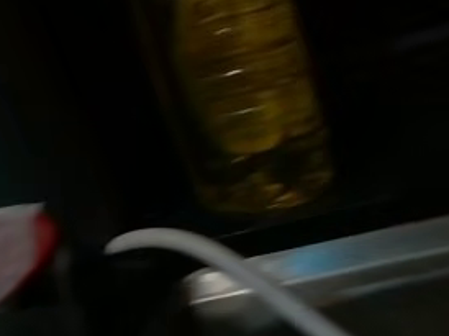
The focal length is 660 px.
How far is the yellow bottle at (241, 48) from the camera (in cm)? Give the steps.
True size ≈ 7.1 cm
Edges: (173, 60), (301, 39)
Apparent size = √((301 - 173)² + (60 - 39)²) = 130 px
Distance from the camera = focal length · true size / apparent size = 660 · 7.1 / 130 = 36.0 cm
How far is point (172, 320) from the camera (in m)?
0.347
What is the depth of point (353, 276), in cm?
34.1
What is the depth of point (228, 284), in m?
0.354
